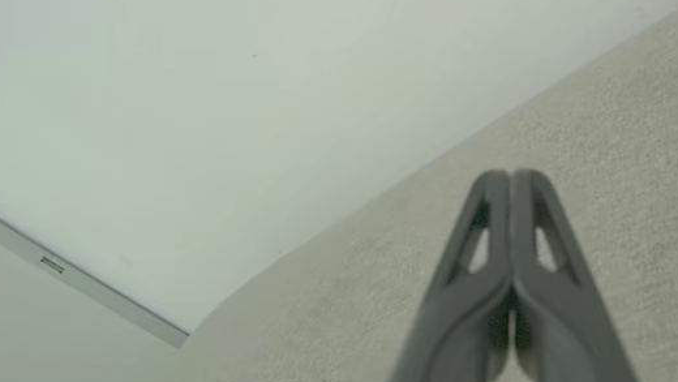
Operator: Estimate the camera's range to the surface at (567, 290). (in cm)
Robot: 7.6 centimetres
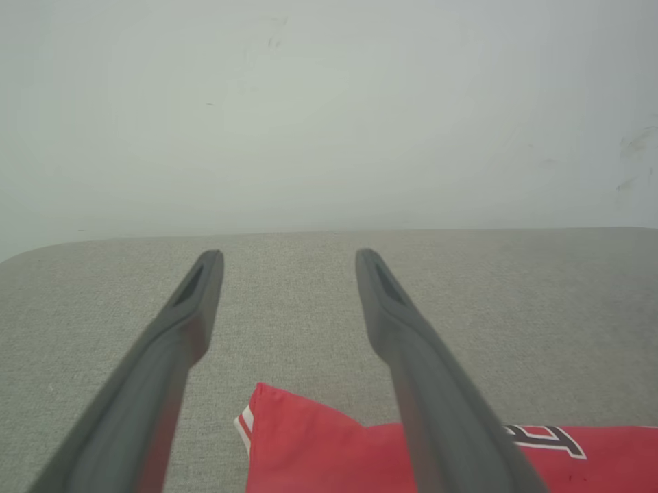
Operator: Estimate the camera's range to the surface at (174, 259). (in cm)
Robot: 41.4 centimetres
